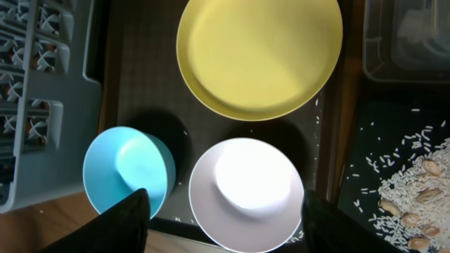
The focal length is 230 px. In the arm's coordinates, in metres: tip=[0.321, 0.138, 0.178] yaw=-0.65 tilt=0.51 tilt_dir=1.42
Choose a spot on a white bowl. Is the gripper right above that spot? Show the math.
White bowl: pixel (226, 211)
Spot straight below the gripper: (262, 158)
Error right in the image ≈ -0.043 m
Error up in the image ≈ -0.063 m
Image right, in the arm's axes = (cos(yaw), sin(yaw)) = (cos(-0.65), sin(-0.65)) = (0.796, -0.605)
Image up, in the arm's axes = (-sin(yaw), cos(yaw)) = (0.605, 0.796)
Move = error right × image right + error up × image up = -0.043 × (0.796, -0.605) + (-0.063) × (0.605, 0.796) = (-0.072, -0.024) m
Goal = tip + move = (0.321, 0.138) + (-0.072, -0.024) = (0.249, 0.114) m
Length of the move = √((-0.072)² + (-0.024)²) = 0.076 m
Lined up (within 0.02 m)? 0.076 ≥ 0.02, so no
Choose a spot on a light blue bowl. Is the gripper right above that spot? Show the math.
Light blue bowl: pixel (129, 164)
Spot straight below the gripper: (262, 158)
Error right in the image ≈ -0.185 m
Error up in the image ≈ -0.016 m
Image right, in the arm's axes = (cos(yaw), sin(yaw)) = (cos(-0.65), sin(-0.65)) = (0.796, -0.605)
Image up, in the arm's axes = (-sin(yaw), cos(yaw)) = (0.605, 0.796)
Move = error right × image right + error up × image up = -0.185 × (0.796, -0.605) + (-0.016) × (0.605, 0.796) = (-0.157, 0.099) m
Goal = tip + move = (0.321, 0.138) + (-0.157, 0.099) = (0.164, 0.237) m
Length of the move = √((-0.157)² + 0.099²) = 0.186 m
Lined up (within 0.02 m)? 0.186 ≥ 0.02, so no
